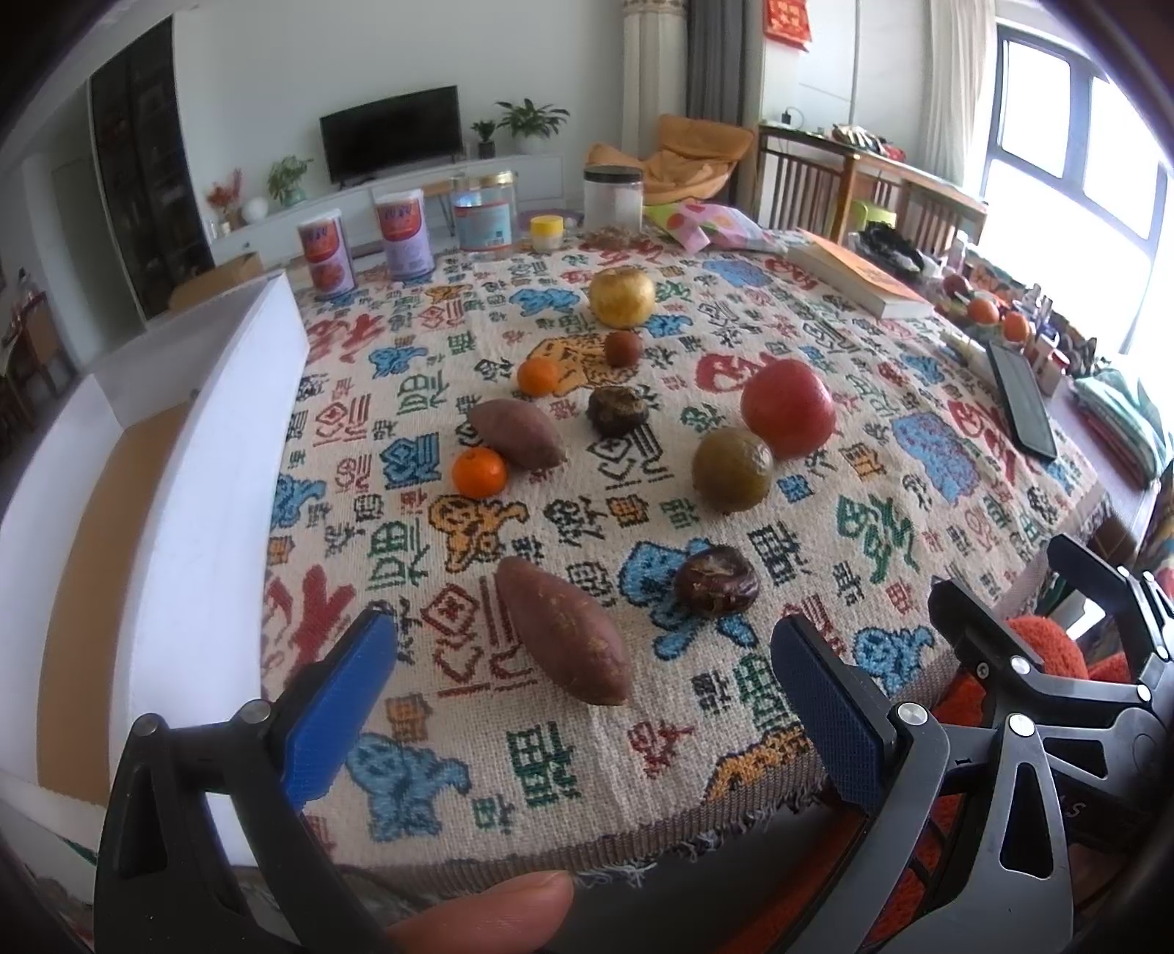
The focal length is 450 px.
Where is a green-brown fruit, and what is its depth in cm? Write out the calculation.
Position in the image: (732, 471)
Edges: (726, 514), (737, 427)
Size in pixels = sqrt((737 - 726)**2 + (514 - 427)**2) = 88 px
Physical size ~ 5.0 cm
Depth = focal length * physical size / size in pixels = 450 * 5.0 / 88 = 25.6 cm
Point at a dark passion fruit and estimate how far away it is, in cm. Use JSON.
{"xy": [714, 580], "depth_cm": 20.7}
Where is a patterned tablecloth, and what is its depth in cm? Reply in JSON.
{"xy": [732, 704], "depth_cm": 18.9}
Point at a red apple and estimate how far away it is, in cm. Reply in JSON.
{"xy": [786, 406], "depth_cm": 26.0}
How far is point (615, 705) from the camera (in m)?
0.178
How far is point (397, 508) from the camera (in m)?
0.274
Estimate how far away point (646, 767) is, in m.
0.171
